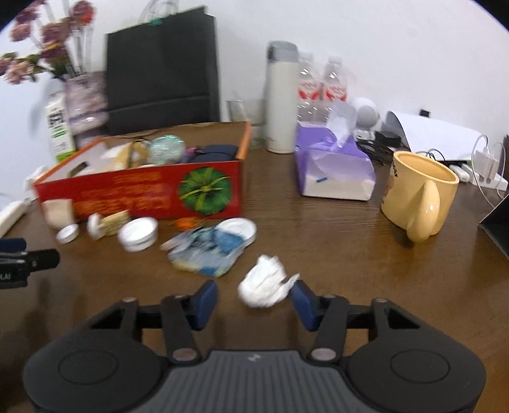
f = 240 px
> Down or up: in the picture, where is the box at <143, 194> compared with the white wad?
up
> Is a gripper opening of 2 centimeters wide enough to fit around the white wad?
no
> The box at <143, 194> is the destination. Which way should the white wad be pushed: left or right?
left
